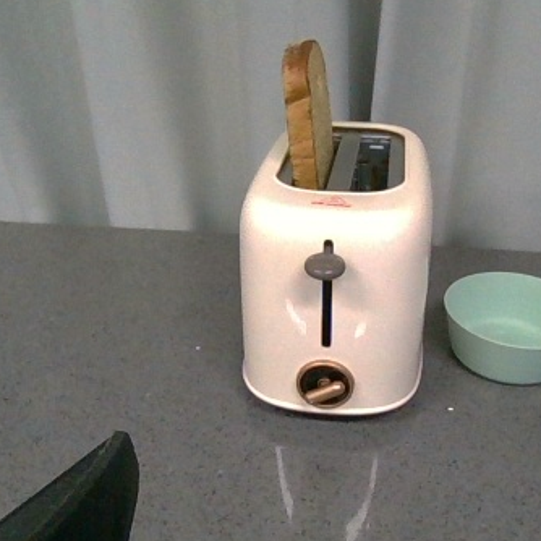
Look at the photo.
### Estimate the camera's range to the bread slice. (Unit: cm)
42.5

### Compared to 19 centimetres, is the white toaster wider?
no

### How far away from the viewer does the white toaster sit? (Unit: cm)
39.6

